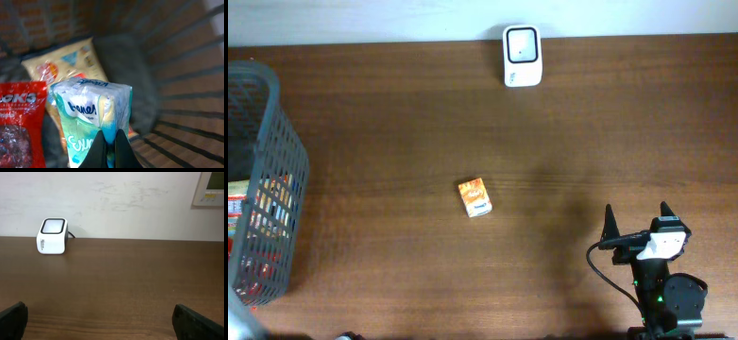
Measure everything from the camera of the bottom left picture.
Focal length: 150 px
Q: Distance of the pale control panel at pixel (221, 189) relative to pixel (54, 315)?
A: 26.9 inches
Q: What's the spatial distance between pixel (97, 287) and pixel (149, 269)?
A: 6.7 inches
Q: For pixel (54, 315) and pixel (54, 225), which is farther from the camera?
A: Pixel (54, 225)
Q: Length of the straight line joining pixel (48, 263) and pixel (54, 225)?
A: 5.7 inches
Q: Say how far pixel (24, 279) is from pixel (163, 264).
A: 15.8 inches
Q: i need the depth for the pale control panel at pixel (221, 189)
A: 22.6 inches
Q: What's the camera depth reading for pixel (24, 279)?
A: 14.6 inches
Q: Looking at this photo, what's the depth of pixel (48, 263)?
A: 17.4 inches
